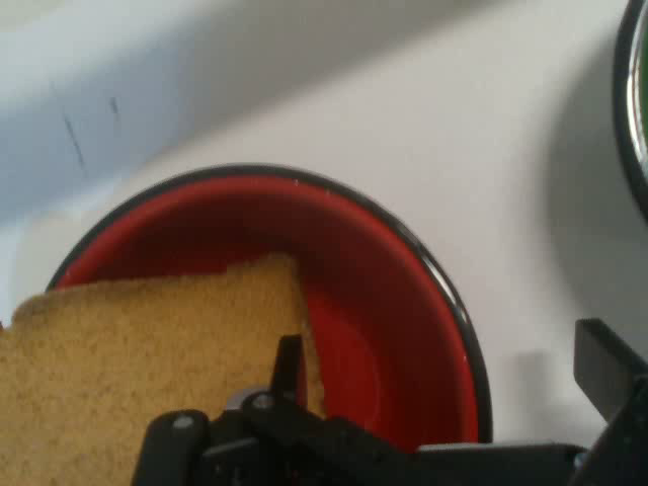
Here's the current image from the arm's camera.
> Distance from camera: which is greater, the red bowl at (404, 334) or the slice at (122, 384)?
The red bowl.
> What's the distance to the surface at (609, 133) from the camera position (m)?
0.225 meters.
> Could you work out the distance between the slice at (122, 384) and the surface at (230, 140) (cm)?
11.4 centimeters.
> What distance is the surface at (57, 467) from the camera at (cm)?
17.5 centimeters.
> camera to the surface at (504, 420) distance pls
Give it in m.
0.226 meters.
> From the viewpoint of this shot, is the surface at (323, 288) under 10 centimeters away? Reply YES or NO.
NO.
